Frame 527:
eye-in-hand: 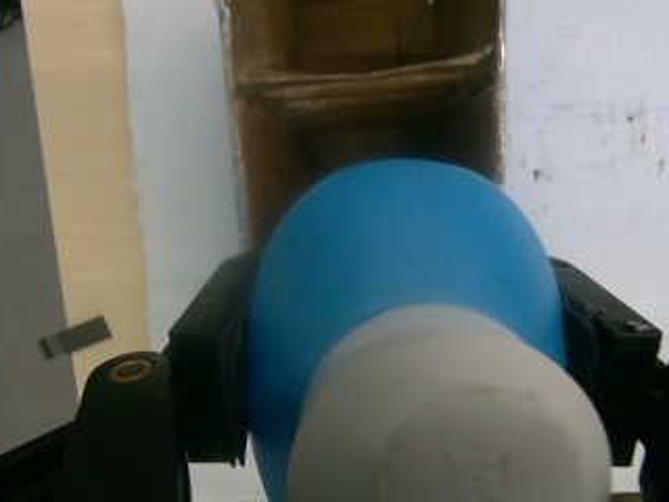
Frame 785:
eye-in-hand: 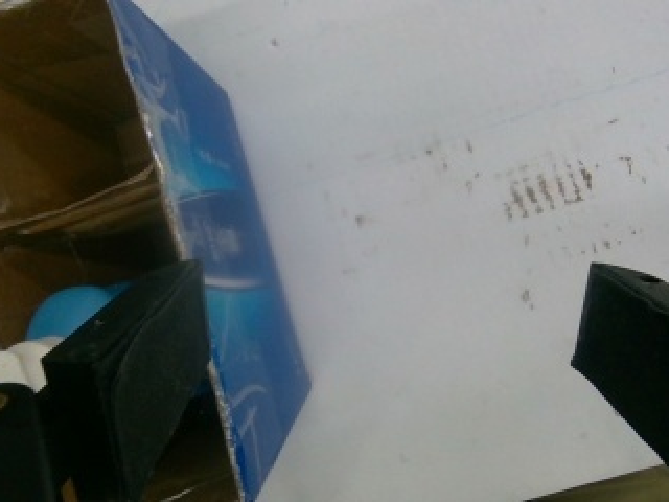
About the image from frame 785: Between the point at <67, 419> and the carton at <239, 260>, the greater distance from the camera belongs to the carton at <239, 260>.
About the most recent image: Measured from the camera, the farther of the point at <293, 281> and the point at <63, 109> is the point at <293, 281>.
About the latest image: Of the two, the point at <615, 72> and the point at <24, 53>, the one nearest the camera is the point at <24, 53>.
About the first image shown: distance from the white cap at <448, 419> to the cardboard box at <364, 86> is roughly 17.1cm
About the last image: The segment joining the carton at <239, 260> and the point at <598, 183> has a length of 28.0cm.
